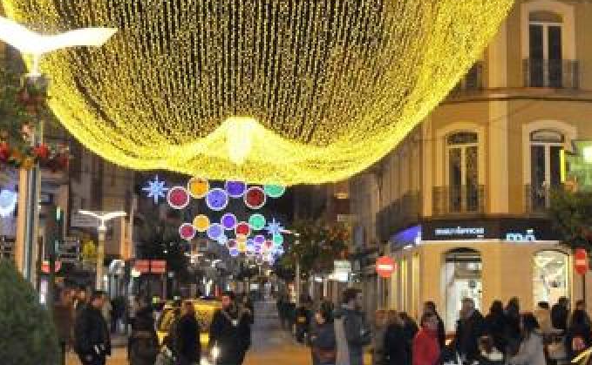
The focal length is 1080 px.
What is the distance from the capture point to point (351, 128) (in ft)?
98.5

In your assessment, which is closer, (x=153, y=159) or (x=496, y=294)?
(x=153, y=159)

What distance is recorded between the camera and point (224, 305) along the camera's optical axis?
18.4m

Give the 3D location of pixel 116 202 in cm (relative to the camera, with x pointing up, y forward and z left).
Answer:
(-125, 6680, 1114)

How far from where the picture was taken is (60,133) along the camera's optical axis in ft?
133

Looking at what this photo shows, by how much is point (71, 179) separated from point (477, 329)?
35.8 m

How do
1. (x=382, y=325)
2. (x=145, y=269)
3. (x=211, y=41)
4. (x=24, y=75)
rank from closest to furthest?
(x=24, y=75) → (x=382, y=325) → (x=211, y=41) → (x=145, y=269)

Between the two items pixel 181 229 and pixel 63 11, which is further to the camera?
pixel 181 229

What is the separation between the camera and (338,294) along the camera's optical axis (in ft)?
217

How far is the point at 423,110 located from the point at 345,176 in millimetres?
8867

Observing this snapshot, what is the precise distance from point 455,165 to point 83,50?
15.8m

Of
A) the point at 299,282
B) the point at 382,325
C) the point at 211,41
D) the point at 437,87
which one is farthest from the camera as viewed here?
the point at 299,282

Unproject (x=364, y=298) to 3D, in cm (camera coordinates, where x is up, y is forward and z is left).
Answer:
(-647, 6102, -379)

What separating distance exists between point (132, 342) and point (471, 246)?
23.7 m

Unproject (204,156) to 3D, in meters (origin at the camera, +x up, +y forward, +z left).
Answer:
(0.72, 29.77, 2.53)

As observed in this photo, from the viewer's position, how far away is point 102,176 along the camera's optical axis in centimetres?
6410

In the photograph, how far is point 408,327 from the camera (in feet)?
53.9

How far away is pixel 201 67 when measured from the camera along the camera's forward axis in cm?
2265

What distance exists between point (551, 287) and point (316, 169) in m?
11.1

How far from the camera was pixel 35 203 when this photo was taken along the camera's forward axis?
45.3 feet

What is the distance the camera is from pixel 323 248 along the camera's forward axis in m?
56.2

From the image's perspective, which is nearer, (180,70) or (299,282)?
(180,70)

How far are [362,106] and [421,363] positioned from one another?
52.5 ft
